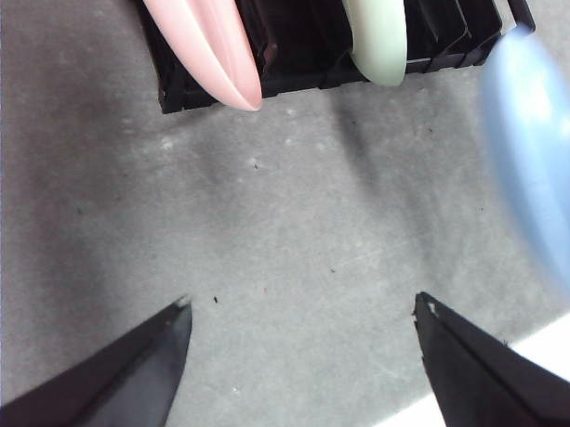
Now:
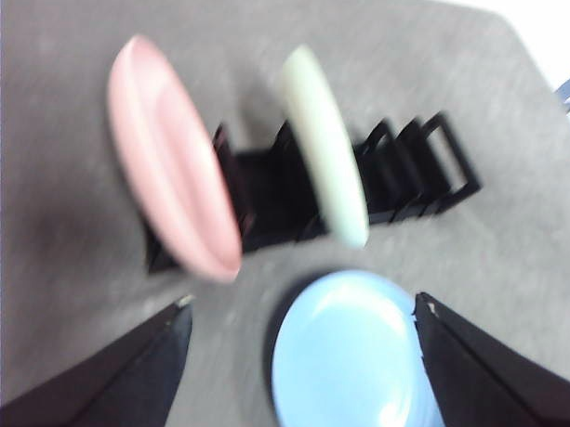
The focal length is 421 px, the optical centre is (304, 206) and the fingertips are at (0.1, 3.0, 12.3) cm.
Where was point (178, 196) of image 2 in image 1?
[190, 4]
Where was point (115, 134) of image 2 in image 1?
out of view
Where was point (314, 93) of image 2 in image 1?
out of view
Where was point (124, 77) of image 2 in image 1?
out of view
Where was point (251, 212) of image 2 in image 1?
[271, 41]
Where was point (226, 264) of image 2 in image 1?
[245, 95]
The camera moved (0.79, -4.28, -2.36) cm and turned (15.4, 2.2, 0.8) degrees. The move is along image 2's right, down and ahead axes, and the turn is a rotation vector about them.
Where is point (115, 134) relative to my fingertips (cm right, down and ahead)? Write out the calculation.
In image 1: out of view, so can't triangulate
Estimated depth: about 27.3 cm
Right of the camera = (x - centre x) * depth / focal length = (115 - 304) * 27.3 / 421 = -12.3 cm
Down from the camera = (y - centre y) * depth / focal length = (134 - 206) * 27.3 / 421 = -4.7 cm
From the fingertips = (right, down, depth) - fingertips = (-12.3, -4.7, 27.3) - (0.1, 3.0, 12.3) = (-12.4, -7.7, 15.0) cm
Between the fingers? no
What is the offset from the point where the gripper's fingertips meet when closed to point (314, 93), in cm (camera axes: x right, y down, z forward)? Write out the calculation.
In image 1: out of view, so can't triangulate
Estimated depth: about 33.9 cm
Right of the camera = (x - centre x) * depth / focal length = (314 - 304) * 33.9 / 421 = 0.8 cm
Down from the camera = (y - centre y) * depth / focal length = (93 - 206) * 33.9 / 421 = -9.1 cm
From the fingertips = (right, down, depth) - fingertips = (0.8, -9.1, 33.9) - (0.1, 3.0, 12.3) = (0.7, -12.1, 21.6) cm
Between the fingers? no
